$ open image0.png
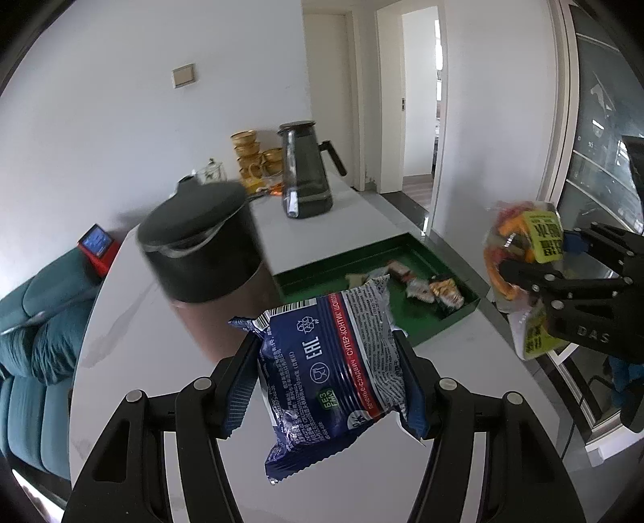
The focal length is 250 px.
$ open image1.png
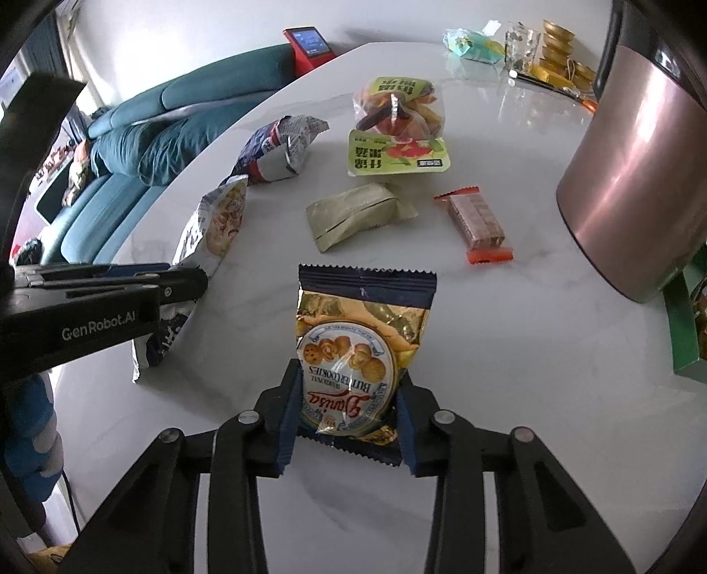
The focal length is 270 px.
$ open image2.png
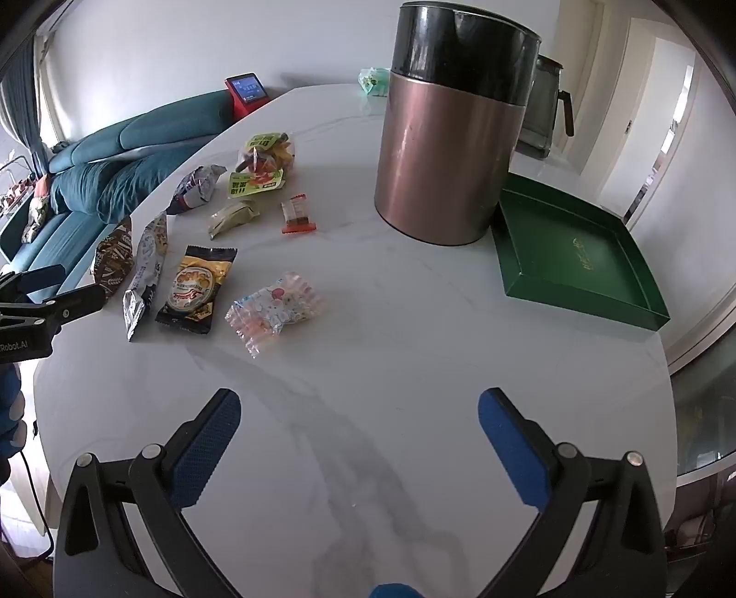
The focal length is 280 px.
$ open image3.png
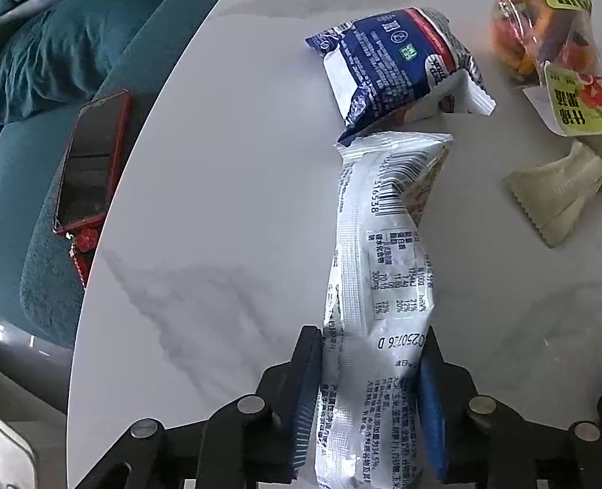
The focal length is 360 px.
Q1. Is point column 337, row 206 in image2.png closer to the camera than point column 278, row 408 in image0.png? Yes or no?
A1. No.

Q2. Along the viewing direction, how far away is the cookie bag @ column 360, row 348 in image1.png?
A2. Approx. 0.104 meters.

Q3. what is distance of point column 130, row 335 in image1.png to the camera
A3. Approx. 0.072 meters.

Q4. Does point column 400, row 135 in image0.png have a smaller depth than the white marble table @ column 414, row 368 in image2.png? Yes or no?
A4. No.

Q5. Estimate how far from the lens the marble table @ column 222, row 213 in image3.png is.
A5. Approx. 0.149 meters.

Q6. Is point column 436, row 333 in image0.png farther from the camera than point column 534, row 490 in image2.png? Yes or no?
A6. Yes.

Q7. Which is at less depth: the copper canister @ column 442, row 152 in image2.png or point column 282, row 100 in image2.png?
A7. The copper canister @ column 442, row 152 in image2.png.

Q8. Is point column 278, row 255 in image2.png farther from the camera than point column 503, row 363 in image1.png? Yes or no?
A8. Yes.

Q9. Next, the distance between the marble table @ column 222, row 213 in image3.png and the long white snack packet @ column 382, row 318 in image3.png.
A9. Approx. 0.081 meters.

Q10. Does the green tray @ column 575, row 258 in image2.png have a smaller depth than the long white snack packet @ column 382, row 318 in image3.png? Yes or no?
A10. No.

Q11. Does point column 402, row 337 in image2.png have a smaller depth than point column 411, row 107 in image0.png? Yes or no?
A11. Yes.

